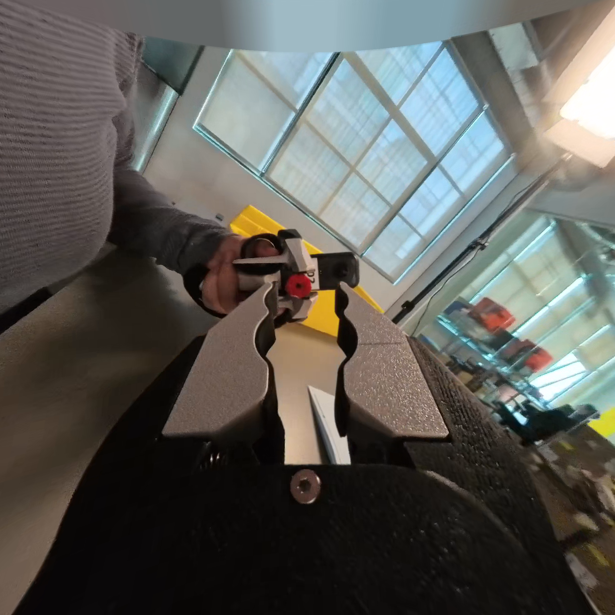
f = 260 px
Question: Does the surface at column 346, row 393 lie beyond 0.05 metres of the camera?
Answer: yes

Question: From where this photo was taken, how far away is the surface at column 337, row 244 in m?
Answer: 3.22 metres

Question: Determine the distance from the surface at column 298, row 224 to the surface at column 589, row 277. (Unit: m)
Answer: 5.16 metres

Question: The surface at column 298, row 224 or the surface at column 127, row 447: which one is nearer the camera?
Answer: the surface at column 127, row 447

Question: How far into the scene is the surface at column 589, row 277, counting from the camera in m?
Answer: 4.42 metres

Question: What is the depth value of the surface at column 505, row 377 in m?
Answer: 4.61 metres

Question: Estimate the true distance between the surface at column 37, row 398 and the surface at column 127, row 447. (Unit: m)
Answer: 0.15 metres

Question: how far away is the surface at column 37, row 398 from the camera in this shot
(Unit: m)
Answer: 0.15 metres

